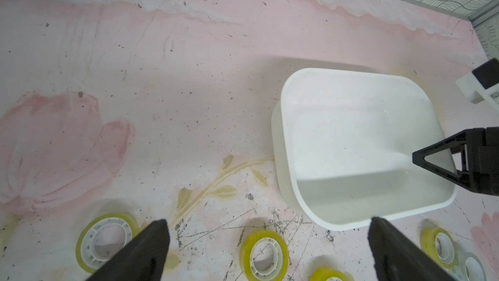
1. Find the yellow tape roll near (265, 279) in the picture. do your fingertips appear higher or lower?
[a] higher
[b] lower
a
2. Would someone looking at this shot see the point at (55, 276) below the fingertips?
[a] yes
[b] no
a
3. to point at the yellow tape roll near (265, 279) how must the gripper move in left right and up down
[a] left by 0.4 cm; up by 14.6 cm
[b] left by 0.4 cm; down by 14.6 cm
b
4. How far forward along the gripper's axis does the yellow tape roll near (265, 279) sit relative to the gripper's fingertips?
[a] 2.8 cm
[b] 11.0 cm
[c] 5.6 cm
c
